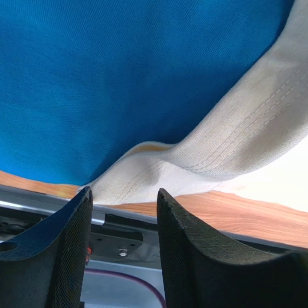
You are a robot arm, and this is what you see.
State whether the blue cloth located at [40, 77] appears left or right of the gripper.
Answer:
left
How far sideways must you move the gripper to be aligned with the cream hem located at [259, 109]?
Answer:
2.2 inches right
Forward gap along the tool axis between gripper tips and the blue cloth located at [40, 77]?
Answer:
roughly 0.6 inches
